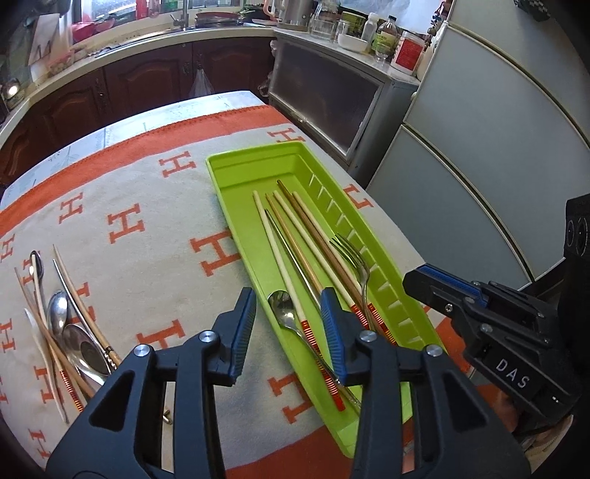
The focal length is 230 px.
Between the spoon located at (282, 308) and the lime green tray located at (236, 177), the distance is fifteen centimetres.
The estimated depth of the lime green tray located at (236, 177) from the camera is twenty-five centimetres.
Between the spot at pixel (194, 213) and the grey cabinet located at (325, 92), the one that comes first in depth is the spot at pixel (194, 213).
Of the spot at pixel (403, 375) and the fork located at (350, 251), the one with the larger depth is the fork located at (350, 251).
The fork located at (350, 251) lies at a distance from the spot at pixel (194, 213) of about seventeen centimetres.
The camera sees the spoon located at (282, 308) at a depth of eighteen centimetres.
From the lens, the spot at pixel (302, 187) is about twenty-seven centimetres away.
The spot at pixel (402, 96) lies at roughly fifty centimetres from the camera.
